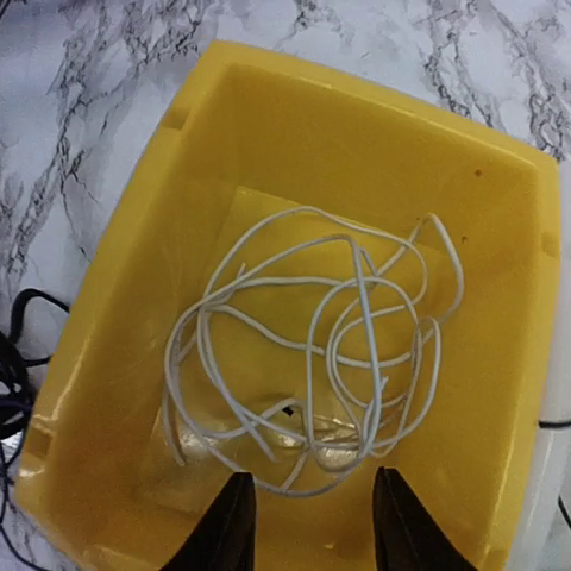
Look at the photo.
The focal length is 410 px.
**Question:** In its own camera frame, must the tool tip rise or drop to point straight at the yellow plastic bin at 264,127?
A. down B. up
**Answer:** B. up

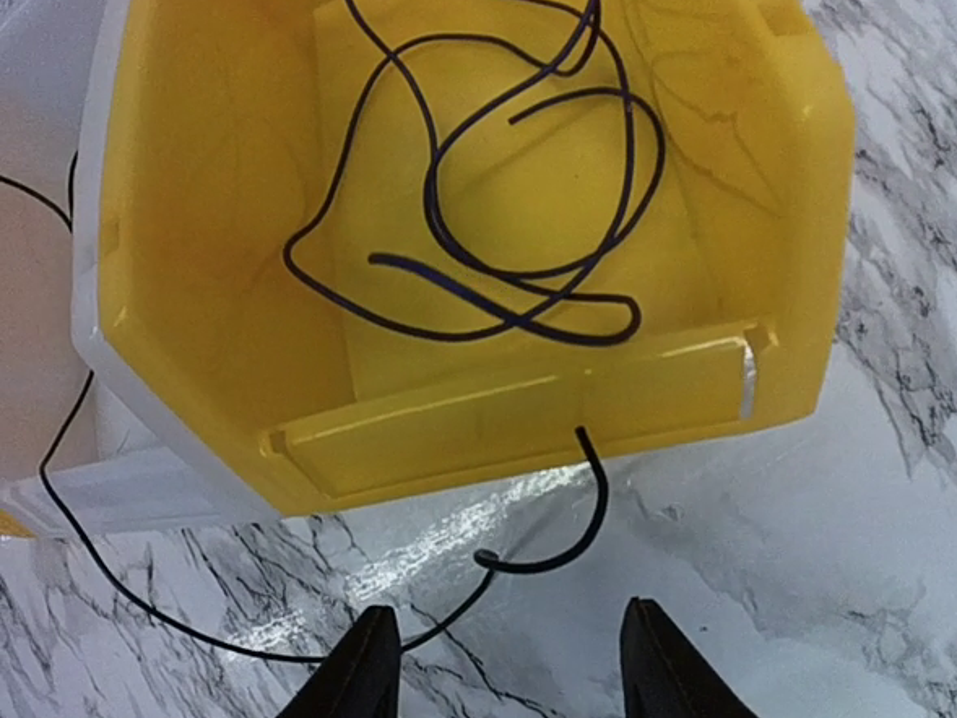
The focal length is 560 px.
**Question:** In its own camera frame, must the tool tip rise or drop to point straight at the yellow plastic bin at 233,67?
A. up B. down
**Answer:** A. up

